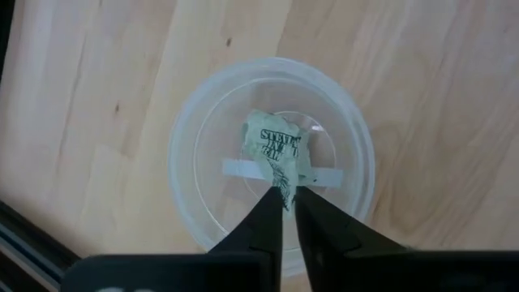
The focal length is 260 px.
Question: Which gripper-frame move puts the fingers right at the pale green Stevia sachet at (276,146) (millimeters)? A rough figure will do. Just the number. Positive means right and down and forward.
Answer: (-1, -1, +56)

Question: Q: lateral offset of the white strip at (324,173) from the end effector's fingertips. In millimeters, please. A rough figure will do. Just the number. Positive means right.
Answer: +30

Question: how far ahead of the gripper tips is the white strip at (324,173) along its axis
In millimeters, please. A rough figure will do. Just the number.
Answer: 56

